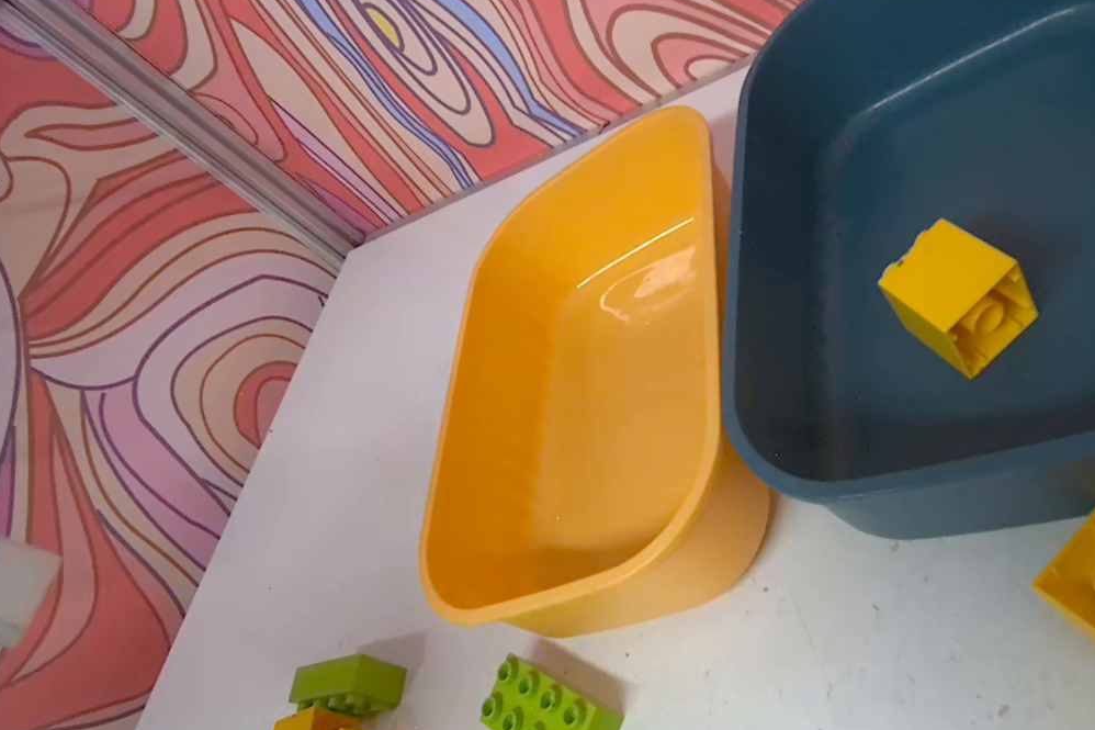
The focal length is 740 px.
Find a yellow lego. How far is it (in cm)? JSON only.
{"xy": [957, 284], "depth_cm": 26.1}
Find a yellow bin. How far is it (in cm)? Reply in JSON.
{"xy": [598, 509], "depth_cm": 37.6}
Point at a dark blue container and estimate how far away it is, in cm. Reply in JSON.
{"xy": [1029, 79], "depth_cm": 31.9}
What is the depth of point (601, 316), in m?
0.45
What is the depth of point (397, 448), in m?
0.54
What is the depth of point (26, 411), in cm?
63.1
